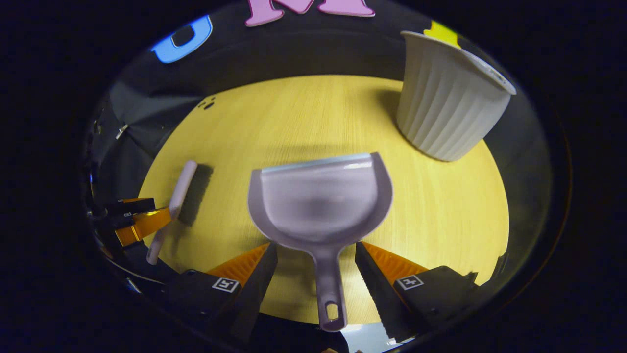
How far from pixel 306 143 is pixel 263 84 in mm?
301

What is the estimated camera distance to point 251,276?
0.261 feet

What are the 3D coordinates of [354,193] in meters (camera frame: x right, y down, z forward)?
(0.047, 0.018, 0.175)

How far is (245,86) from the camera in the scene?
0.364 meters

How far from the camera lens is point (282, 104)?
27.5 cm

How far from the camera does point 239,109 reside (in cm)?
28.7

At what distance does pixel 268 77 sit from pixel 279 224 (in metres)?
0.440

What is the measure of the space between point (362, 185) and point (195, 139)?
1.142 feet

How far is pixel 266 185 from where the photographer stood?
0.190 metres

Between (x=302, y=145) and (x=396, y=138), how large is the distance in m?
0.153

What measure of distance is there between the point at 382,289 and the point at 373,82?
454 millimetres

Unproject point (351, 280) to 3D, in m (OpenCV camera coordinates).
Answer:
(0.041, 0.122, 0.134)

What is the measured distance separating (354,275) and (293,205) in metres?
0.114

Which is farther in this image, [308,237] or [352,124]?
[352,124]

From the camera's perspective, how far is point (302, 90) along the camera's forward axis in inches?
11.68

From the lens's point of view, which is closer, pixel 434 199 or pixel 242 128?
pixel 434 199

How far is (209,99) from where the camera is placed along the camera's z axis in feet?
1.190

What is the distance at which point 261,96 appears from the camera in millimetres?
303

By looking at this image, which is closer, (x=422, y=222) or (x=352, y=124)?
(x=422, y=222)

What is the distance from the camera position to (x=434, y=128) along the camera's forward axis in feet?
0.525

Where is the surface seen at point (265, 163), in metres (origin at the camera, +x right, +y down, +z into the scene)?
(-0.070, -0.027, 0.215)
